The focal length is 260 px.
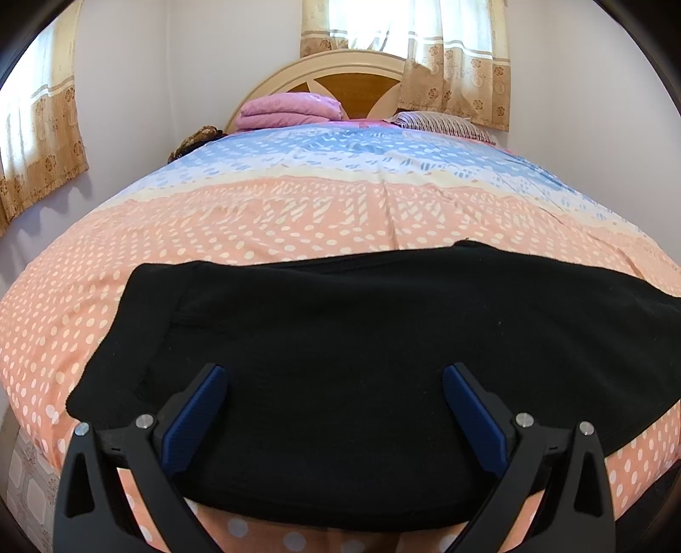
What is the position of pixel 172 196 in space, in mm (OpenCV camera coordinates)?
(-283, -167, 378)

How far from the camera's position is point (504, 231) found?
0.229m

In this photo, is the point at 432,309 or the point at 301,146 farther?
the point at 301,146

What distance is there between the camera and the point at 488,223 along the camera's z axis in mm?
245

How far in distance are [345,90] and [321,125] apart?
644 millimetres

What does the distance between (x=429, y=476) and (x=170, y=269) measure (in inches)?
7.64

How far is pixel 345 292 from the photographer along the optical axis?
146 mm

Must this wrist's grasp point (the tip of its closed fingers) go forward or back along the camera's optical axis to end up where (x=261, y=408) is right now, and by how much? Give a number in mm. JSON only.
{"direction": "back", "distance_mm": 30}

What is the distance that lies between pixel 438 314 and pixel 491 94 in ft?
6.718

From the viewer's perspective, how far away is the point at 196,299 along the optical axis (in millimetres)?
146

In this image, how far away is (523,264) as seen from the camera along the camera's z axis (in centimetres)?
15.2

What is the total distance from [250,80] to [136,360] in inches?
79.05

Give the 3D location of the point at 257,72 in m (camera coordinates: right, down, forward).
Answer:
(-0.525, -1.531, 1.294)

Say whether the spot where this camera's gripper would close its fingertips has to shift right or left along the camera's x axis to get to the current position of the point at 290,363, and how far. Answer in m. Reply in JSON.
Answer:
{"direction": "left", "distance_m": 0.020}

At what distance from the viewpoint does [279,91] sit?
1371 mm

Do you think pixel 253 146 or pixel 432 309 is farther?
pixel 253 146

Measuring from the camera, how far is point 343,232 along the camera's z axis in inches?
9.75

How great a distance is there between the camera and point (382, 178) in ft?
1.258

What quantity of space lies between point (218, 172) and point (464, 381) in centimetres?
54.6

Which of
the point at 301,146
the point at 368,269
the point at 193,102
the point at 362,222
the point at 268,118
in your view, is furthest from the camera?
the point at 193,102

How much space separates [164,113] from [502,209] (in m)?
2.259

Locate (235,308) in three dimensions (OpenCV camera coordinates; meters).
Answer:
(-0.056, 0.010, 0.142)

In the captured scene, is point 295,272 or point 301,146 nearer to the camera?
point 295,272

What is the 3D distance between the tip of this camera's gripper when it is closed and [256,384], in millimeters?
41

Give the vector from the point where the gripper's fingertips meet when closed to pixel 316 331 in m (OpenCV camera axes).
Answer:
(-0.008, -0.014, 0.001)

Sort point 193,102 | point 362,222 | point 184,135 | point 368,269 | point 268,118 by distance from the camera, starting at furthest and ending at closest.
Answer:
point 184,135
point 193,102
point 268,118
point 362,222
point 368,269

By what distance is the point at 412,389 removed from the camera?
105 millimetres
